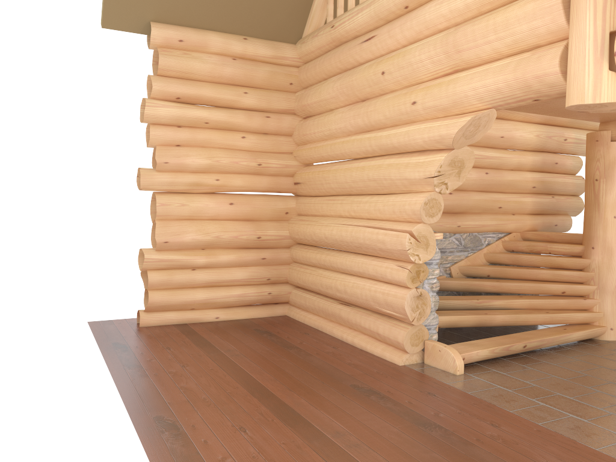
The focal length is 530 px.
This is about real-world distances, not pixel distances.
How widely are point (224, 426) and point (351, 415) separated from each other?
1082 mm

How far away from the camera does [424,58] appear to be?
5.73m

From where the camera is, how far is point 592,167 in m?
7.52

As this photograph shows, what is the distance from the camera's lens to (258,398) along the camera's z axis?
4.97 meters

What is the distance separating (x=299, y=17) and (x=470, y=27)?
3883 millimetres

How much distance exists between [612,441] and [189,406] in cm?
349

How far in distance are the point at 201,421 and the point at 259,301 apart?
164 inches

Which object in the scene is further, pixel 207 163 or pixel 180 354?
pixel 207 163

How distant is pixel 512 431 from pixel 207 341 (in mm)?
3989

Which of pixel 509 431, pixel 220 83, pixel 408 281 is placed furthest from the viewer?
pixel 220 83

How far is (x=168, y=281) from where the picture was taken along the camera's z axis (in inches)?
310

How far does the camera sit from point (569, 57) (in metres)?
4.09

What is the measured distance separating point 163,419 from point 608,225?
20.9 feet

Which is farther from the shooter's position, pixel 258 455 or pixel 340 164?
pixel 340 164

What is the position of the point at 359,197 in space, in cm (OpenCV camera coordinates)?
(69, -46, 719)

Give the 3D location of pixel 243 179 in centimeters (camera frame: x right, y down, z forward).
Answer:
(-101, -81, 835)

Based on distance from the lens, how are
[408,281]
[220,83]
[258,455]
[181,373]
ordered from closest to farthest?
[258,455]
[181,373]
[408,281]
[220,83]

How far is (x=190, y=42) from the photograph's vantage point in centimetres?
776

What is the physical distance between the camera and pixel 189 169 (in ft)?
26.1

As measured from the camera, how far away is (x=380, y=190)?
22.1ft

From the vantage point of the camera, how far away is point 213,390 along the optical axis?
5157 mm

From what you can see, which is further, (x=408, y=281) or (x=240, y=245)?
(x=240, y=245)

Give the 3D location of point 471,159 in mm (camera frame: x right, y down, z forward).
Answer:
(1773, -780, 5790)
